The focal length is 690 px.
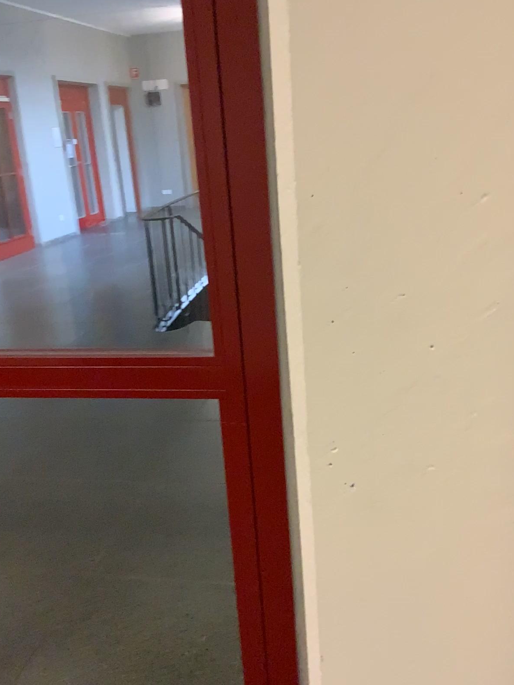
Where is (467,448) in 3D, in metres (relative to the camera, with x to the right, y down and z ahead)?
(0.20, 0.10, 0.66)

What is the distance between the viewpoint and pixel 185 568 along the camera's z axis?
2.52 meters

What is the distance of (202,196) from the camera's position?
130 centimetres

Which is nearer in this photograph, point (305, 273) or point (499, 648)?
point (305, 273)

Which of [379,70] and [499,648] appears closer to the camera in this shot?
[379,70]

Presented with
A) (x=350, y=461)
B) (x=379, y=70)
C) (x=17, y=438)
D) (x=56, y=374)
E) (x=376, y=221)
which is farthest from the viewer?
(x=17, y=438)

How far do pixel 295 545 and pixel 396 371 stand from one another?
31 centimetres

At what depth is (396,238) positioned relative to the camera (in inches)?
24.1

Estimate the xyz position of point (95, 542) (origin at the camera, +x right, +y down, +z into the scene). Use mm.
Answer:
(-638, 789, 2718)

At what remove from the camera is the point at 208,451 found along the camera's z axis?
3464 mm

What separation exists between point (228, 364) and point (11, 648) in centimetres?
144

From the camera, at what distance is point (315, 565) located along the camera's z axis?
2.41 ft

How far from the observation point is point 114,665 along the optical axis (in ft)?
6.83

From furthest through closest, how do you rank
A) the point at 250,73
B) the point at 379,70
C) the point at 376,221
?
the point at 250,73 → the point at 376,221 → the point at 379,70

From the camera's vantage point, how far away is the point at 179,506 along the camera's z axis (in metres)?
2.96

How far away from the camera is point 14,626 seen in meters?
2.28

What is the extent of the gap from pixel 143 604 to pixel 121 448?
1.26m

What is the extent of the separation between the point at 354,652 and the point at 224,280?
0.73m

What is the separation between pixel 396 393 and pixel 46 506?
2.66 metres

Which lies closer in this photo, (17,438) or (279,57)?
(279,57)

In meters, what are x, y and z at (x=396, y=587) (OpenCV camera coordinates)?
(0.15, 0.26, 0.72)

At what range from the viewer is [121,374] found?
4.58 feet

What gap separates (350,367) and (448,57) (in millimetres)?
282
